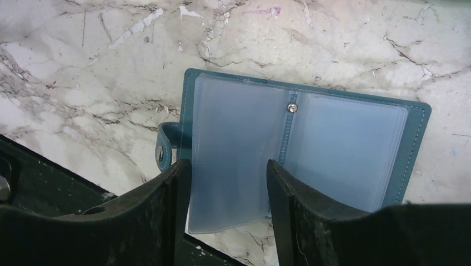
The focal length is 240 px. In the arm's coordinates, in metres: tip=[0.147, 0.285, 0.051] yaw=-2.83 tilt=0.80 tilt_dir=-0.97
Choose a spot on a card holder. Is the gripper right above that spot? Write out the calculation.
Card holder: at (344, 138)
Spot straight below the gripper: (234, 160)
Error right in the image ≈ 0.069 m
Error up in the image ≈ 0.013 m
Image right, in the arm's axes = (cos(yaw), sin(yaw)) = (cos(-2.83), sin(-2.83)) = (-0.952, -0.307)
Image up, in the arm's axes = (-sin(yaw), cos(yaw)) = (0.307, -0.952)
Move = error right × image right + error up × image up = 0.069 × (-0.952, -0.307) + 0.013 × (0.307, -0.952) = (-0.062, -0.034) m
New position = tip + move = (0.147, 0.285) + (-0.062, -0.034) = (0.085, 0.251) m
Length of the move = √((-0.062)² + (-0.034)²) = 0.071 m
Lined up (within 0.02 m)? 0.071 ≥ 0.02, so no
